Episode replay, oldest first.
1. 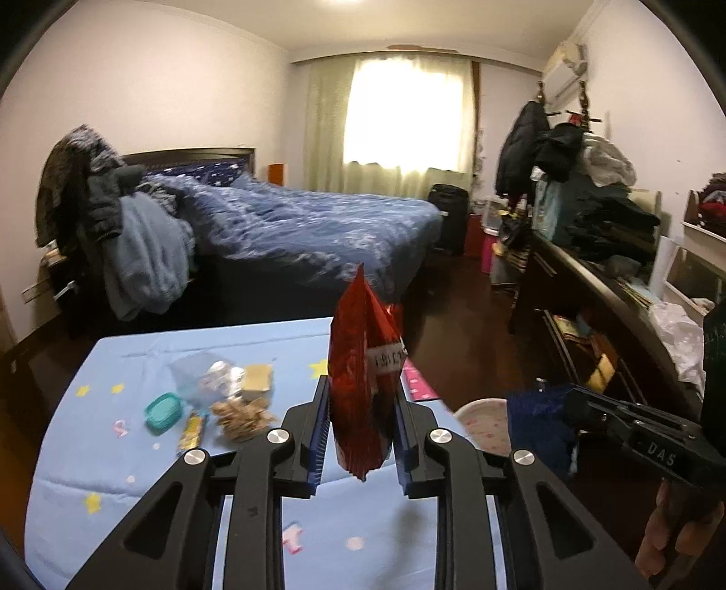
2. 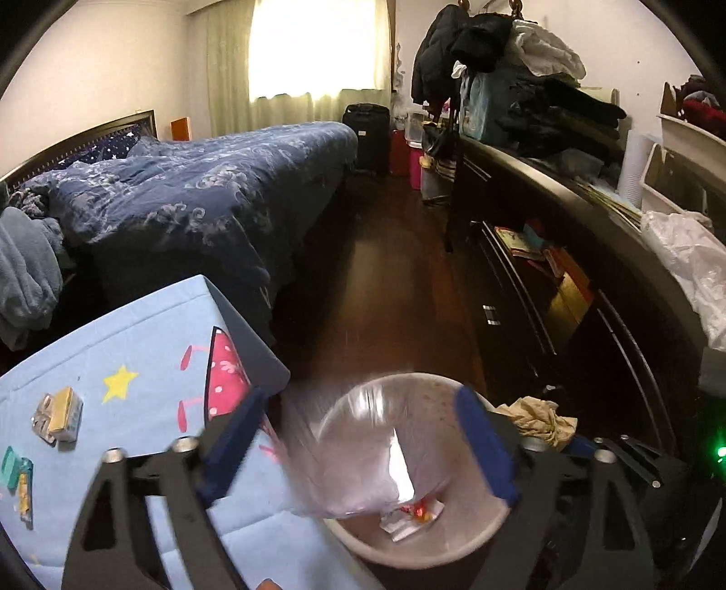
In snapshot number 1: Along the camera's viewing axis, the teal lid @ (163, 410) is 26.6 cm out.
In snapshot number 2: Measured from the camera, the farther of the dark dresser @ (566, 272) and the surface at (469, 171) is the surface at (469, 171).
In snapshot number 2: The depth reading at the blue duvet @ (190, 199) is 45.5 cm.
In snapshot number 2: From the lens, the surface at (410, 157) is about 223.2 cm away.
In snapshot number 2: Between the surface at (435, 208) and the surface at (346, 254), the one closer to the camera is the surface at (346, 254).
